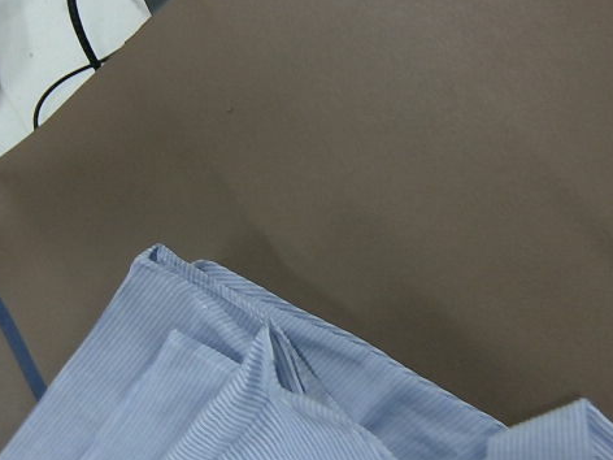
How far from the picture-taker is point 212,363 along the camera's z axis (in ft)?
0.998

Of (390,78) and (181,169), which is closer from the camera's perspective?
(390,78)

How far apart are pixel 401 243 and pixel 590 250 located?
0.270ft

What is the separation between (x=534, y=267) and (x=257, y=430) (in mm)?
145

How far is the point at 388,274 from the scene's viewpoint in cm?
28.4

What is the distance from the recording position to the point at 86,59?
1.604ft

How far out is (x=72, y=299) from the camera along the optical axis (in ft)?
1.149

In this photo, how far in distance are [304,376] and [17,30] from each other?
0.420 meters

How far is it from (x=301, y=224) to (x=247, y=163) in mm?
46

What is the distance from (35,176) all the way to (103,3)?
197 millimetres

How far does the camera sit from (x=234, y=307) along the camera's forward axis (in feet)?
0.998

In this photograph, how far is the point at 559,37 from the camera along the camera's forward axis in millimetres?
265

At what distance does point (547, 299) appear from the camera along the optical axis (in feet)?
0.842

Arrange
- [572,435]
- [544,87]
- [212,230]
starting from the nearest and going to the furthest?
[572,435] < [544,87] < [212,230]

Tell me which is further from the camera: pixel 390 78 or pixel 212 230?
pixel 212 230

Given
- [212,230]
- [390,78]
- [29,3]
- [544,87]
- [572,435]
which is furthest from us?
[29,3]

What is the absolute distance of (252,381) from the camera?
0.278 m

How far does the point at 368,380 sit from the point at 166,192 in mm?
149

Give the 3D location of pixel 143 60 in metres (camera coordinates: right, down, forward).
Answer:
(-0.093, -0.097, 0.346)

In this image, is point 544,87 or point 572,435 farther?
point 544,87

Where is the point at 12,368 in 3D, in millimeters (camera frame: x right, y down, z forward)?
(-171, 81, 361)

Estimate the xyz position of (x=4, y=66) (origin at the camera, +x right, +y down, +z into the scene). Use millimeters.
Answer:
(-260, -141, 525)

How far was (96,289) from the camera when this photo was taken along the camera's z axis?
0.345m
